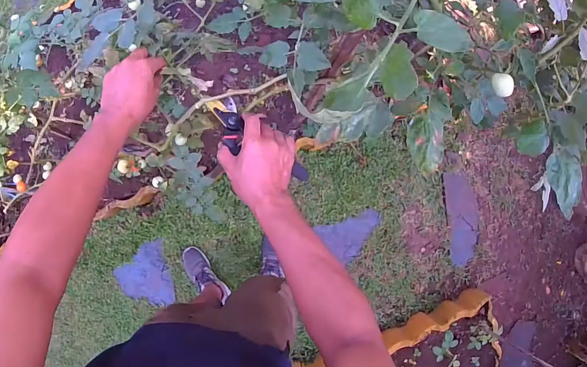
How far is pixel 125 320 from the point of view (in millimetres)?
1342

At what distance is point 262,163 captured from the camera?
491mm

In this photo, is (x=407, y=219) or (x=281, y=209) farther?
(x=407, y=219)

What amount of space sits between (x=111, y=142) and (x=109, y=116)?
0.157 feet

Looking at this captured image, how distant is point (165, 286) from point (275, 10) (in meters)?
1.287

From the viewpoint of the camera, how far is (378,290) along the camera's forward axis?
148.2cm

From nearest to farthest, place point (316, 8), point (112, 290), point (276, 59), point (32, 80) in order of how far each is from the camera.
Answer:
point (316, 8), point (276, 59), point (32, 80), point (112, 290)

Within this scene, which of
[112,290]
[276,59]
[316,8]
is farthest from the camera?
[112,290]

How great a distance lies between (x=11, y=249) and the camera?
0.850ft

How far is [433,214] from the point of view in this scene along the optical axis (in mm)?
1523

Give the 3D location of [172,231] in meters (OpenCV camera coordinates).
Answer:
(-0.499, 0.202, 1.399)

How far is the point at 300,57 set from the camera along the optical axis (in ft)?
1.283

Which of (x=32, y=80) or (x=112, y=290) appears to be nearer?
(x=32, y=80)

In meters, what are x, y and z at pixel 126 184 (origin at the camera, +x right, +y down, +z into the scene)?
(-0.626, 0.001, 1.231)

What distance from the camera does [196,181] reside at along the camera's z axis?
2.118 feet

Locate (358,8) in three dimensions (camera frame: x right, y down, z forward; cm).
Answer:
(5.4, -12.7, 23.5)

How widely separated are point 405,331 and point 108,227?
136.4 cm

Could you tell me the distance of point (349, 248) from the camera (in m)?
1.464

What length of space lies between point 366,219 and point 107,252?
1127mm

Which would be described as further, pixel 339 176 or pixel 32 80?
pixel 339 176

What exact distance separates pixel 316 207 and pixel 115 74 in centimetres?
110.3

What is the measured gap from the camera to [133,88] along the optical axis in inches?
16.60

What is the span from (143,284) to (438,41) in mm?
1441
